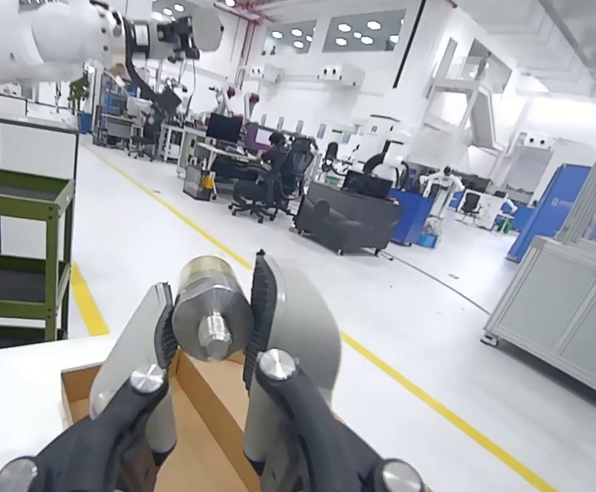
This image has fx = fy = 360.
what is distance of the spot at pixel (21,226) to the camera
Roughly 1621 millimetres

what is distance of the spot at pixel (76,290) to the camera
Roughly 1815 millimetres

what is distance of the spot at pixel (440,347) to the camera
Roughly 2368 millimetres

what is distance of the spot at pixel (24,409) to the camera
Roughly 451 millimetres

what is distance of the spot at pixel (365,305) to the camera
Roughly 2690 millimetres

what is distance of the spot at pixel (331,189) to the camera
Roughly 3827 millimetres

